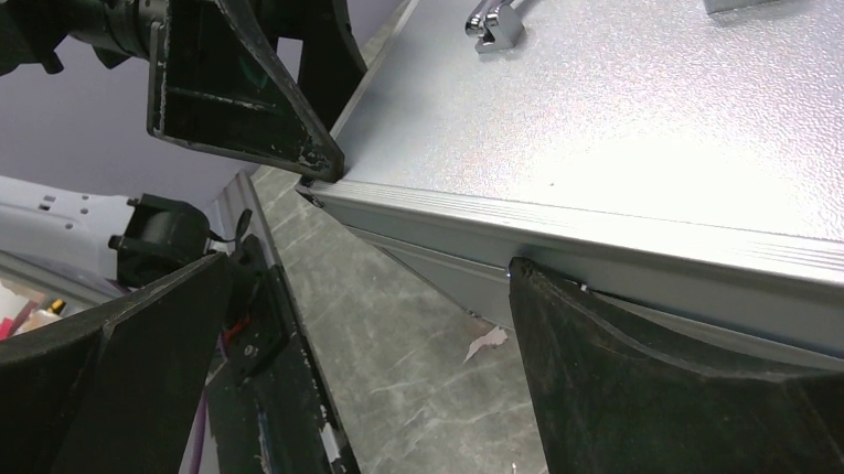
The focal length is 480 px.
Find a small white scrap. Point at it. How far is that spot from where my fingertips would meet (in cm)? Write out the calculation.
Where the fingertips would meet: pixel (366, 267), depth ≈ 14.9 cm
Small white scrap: pixel (494, 338), depth ≈ 30.2 cm
Ahead = object depth − fingertip depth = 30.2 − 14.9 = 15.3 cm
Right of the fingertips ≈ 7.5 cm
Down from the fingertips ≈ 6.5 cm
Straight-line distance = √(ahead² + right² + down²) = √(15.3² + 7.5² + 6.5²) = 18.2 cm
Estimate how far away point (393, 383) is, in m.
0.337
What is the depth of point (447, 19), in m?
0.221
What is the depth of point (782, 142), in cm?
9.7
